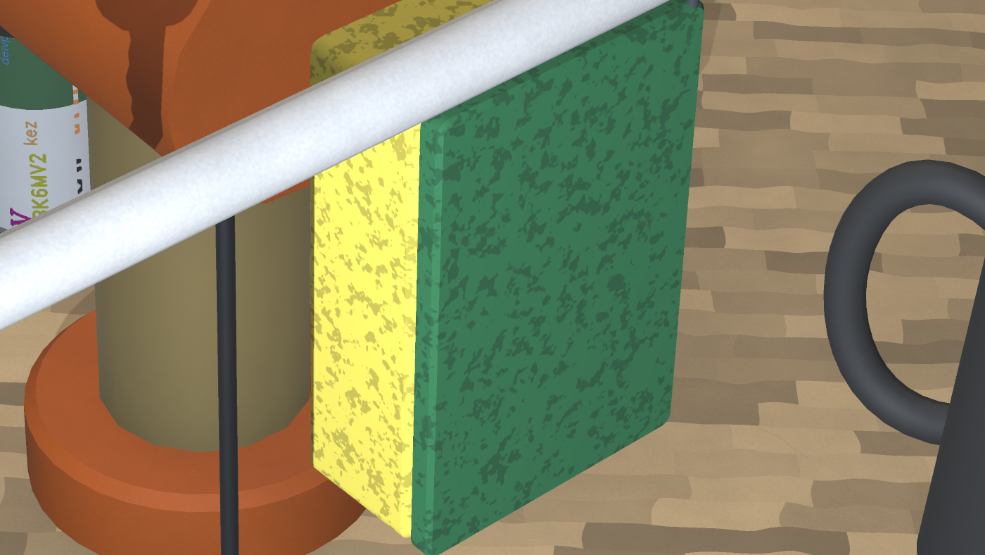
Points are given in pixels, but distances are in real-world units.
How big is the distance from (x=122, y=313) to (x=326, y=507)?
0.092 meters

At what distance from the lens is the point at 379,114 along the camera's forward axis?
0.537m

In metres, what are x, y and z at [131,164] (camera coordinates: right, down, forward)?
(-0.109, -0.034, 0.990)

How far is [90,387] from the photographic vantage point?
42.31 inches

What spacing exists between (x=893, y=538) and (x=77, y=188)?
1.032ft

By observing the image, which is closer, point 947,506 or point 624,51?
point 624,51

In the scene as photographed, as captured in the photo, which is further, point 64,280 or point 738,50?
point 738,50

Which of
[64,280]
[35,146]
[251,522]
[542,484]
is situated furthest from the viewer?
[35,146]

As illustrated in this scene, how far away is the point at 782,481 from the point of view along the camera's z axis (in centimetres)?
110.4

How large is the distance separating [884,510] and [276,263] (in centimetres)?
22.7

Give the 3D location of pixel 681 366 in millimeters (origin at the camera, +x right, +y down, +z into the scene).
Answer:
(66, 31, 1152)

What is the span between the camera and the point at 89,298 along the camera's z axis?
117.1 cm

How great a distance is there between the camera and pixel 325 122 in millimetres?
530

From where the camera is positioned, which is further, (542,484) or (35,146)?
(35,146)

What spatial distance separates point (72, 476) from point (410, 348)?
46.5 cm

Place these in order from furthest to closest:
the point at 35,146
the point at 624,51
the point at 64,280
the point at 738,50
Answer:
the point at 738,50 → the point at 35,146 → the point at 624,51 → the point at 64,280

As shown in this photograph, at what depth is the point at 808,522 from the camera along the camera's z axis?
1.088 meters

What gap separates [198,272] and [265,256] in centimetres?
2.2

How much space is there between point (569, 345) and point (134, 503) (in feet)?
1.442

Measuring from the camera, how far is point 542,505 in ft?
3.575

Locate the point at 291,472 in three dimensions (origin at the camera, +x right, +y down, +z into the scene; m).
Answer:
(-0.064, 0.062, 1.044)

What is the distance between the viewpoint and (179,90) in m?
0.932

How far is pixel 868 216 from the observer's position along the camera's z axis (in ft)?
2.396
